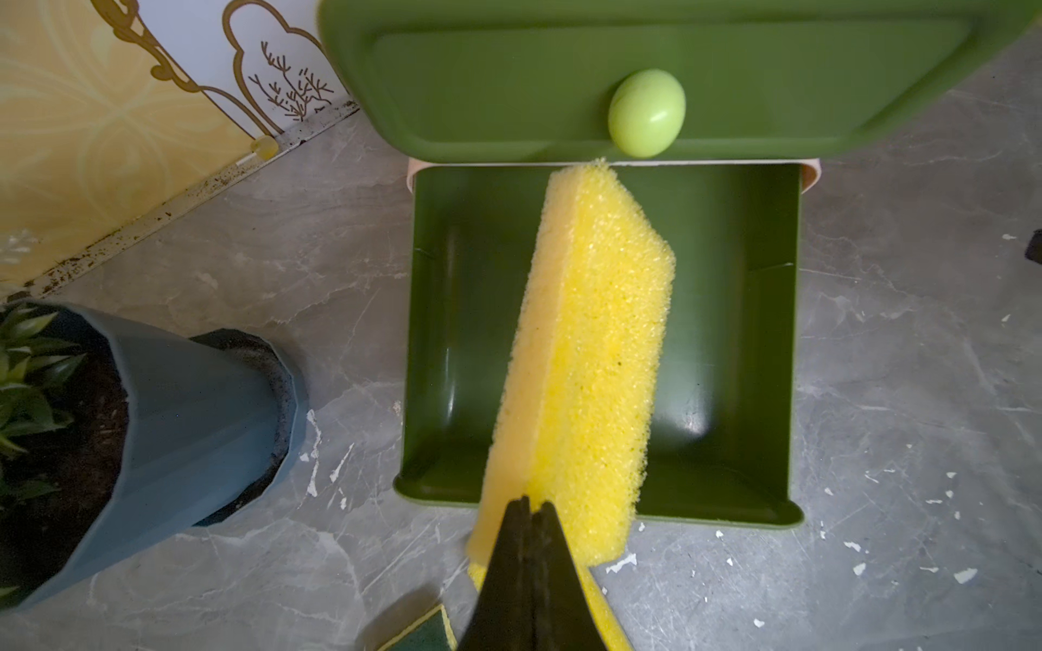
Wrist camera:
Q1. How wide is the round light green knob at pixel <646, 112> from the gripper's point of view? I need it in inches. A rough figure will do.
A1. Somewhere near 1 inch.

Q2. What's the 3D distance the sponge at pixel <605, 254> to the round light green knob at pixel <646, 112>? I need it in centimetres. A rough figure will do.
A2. That's roughly 4 centimetres.

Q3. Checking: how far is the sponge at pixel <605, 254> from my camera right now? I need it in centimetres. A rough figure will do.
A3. Maybe 12 centimetres.

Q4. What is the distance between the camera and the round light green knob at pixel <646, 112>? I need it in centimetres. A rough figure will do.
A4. Depth: 11 centimetres.

